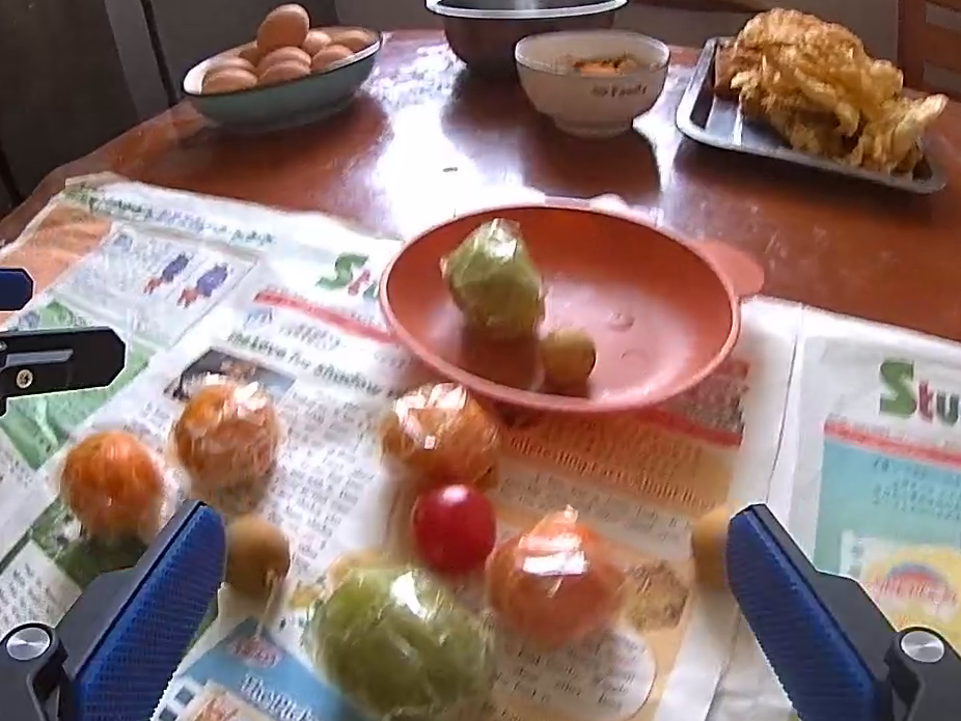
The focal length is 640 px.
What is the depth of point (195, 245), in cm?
36.5
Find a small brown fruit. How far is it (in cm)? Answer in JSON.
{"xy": [567, 360], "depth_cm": 24.5}
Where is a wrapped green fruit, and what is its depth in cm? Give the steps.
Location: (494, 280)
Edge pixels: (471, 234), (522, 342)
Apparent size = sqrt((522 - 471)^2 + (342 - 234)^2) = 119 px
Real size: about 5.1 cm
Depth = focal length * real size / apparent size = 640 * 5.1 / 119 = 27.4 cm
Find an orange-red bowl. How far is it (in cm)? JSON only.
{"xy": [648, 316], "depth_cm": 28.2}
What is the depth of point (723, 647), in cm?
17.0
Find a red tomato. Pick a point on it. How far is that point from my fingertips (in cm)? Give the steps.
Where the fingertips would meet: pixel (480, 513), depth: about 12.9 cm
Red tomato: pixel (452, 526), depth: about 19.1 cm
Ahead = object depth - fingertip depth = 19.1 - 12.9 = 6.2 cm
Right of the fingertips: about -0.8 cm
Down from the fingertips: about 2.2 cm
Distance = sqrt(ahead^2 + right^2 + down^2) = sqrt(6.2^2 + (-0.8)^2 + 2.2^2) = 6.6 cm
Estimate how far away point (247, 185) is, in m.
0.432
